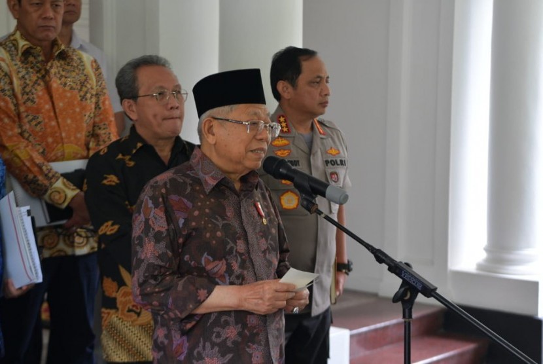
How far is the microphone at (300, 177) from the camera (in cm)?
407.1
